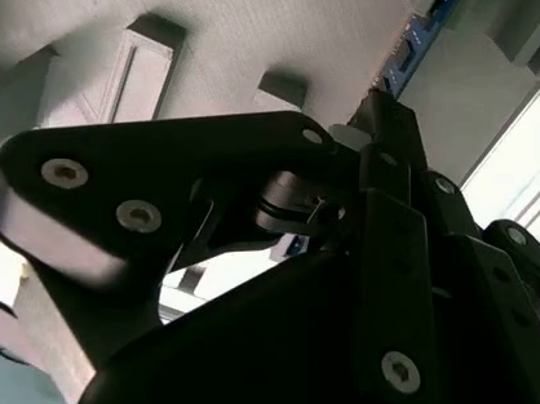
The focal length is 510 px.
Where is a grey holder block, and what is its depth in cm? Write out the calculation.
Position in the image: (151, 40)
Edge pixels: (115, 64), (167, 83)
Size in the image = √((167 - 115)² + (83 - 64)²) = 55 px
Physical size ≈ 1.8 cm
Distance from the camera = focal length × physical size / size in the image = 510 × 1.8 / 55 = 16.7 cm
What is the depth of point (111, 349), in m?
0.068
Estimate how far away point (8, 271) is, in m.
0.076
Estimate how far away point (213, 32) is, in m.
0.178
